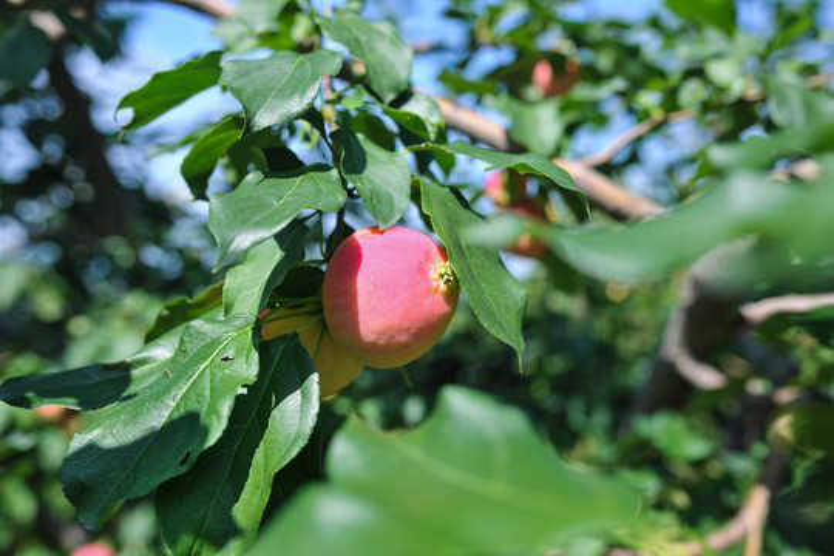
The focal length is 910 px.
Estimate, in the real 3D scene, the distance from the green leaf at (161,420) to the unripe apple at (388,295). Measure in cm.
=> 8.0 cm
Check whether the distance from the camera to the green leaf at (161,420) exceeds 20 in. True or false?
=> False
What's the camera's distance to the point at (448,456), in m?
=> 0.187 m
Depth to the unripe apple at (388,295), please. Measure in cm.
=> 29.3 cm
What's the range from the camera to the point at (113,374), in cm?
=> 29.8 cm
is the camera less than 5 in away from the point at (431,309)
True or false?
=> False
